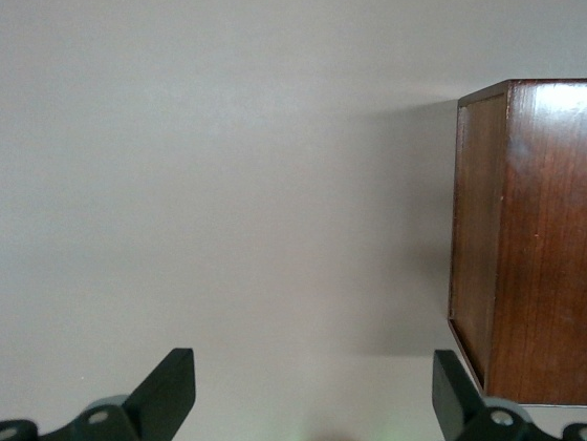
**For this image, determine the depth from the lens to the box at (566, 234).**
40 cm.

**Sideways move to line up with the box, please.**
Right 24 cm.

